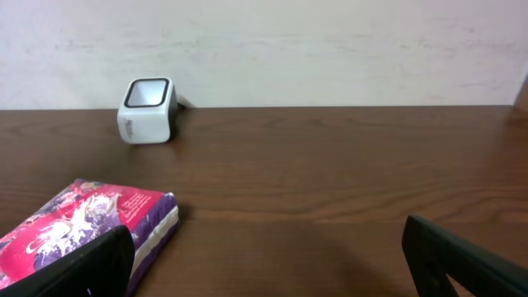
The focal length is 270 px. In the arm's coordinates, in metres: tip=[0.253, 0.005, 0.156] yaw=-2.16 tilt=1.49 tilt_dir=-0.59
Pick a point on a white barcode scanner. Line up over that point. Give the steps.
White barcode scanner: pixel (147, 112)
Spot straight below the gripper: below the image
Error right in the image ≈ -0.198 m
Error up in the image ≈ 0.359 m
Image right, in the arm's axes = (cos(yaw), sin(yaw)) = (cos(-2.16), sin(-2.16)) = (-0.556, -0.831)
Image up, in the arm's axes = (-sin(yaw), cos(yaw)) = (0.831, -0.556)
Move = error right * image right + error up * image up = -0.198 * (-0.556, -0.831) + 0.359 * (0.831, -0.556) = (0.408, -0.035) m
Target = tip + move = (0.253, 0.005) + (0.408, -0.035) = (0.661, -0.030) m
Distance to move = sqrt(0.408^2 + (-0.035)^2) = 0.409 m
Already lined up (within 0.02 m)? 0.409 >= 0.02, so no
